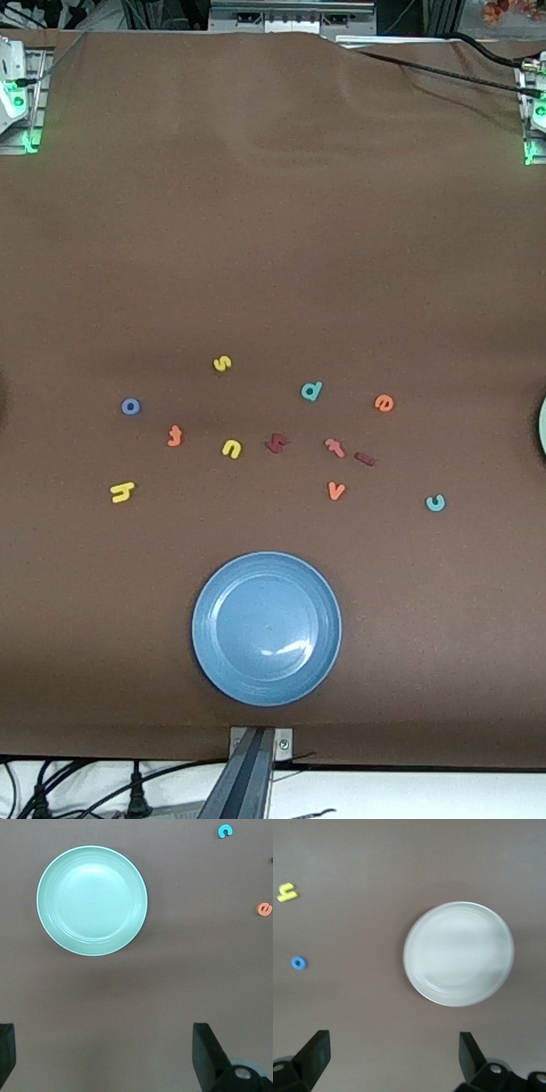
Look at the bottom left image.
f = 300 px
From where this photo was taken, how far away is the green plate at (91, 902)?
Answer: 21.9 inches.
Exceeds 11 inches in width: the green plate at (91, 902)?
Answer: No.
